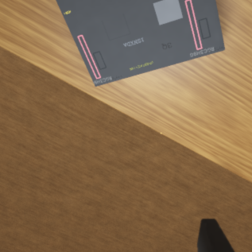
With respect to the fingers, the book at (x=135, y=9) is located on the right.
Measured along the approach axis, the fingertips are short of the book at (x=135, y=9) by 10.1 inches.
